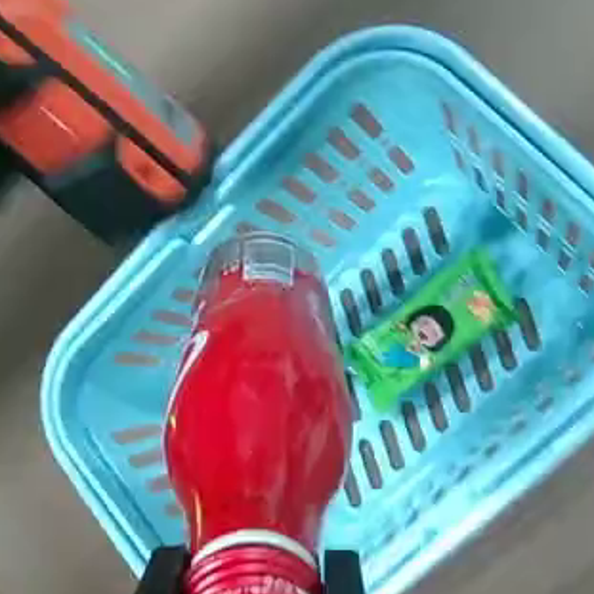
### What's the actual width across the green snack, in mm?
approximately 51mm

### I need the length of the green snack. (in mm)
approximately 118mm

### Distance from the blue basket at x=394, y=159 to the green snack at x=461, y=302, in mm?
approximately 107mm

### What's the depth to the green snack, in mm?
approximately 505mm

